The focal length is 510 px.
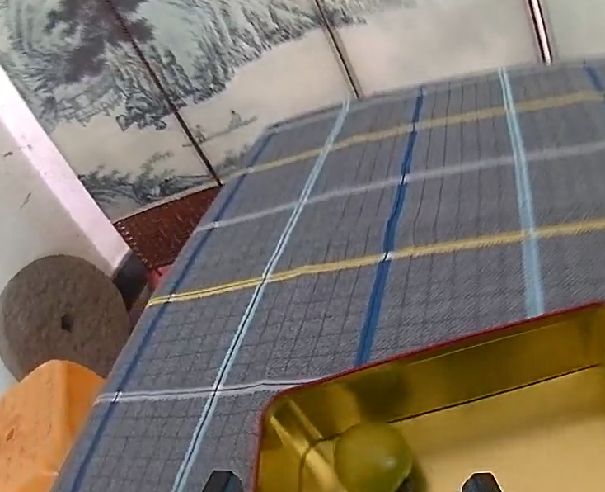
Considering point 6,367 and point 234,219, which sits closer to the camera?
point 234,219

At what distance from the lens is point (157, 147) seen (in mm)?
1469

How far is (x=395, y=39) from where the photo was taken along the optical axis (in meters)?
1.032

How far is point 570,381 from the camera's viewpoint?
0.693 feet

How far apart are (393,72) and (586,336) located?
39.26 inches

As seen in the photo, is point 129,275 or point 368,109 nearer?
point 368,109

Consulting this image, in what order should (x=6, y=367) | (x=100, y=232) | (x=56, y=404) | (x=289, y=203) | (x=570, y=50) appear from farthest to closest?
(x=100, y=232)
(x=6, y=367)
(x=570, y=50)
(x=56, y=404)
(x=289, y=203)

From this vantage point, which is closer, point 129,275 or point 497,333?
point 497,333

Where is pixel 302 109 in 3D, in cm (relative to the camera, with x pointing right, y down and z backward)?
(-0.5, -35.3, -127.5)

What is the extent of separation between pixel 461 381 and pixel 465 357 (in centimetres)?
1.6

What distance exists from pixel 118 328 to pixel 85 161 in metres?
0.567

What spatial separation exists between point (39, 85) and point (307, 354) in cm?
148.6

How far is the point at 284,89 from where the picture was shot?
49.34 inches

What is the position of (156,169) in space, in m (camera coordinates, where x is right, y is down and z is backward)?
(-0.451, -0.247, -1.522)

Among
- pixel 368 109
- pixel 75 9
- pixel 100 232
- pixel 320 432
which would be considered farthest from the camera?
pixel 100 232

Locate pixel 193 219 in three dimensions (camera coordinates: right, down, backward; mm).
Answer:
(-352, -94, -1621)

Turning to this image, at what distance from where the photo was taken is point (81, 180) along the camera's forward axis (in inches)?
63.62

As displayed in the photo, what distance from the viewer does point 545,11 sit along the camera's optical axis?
77.7 cm

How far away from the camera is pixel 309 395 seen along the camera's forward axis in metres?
0.221

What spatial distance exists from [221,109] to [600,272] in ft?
3.976

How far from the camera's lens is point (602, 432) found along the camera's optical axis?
0.185m

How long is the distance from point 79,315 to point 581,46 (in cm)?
153.4

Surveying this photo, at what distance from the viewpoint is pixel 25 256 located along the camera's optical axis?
1.495 meters
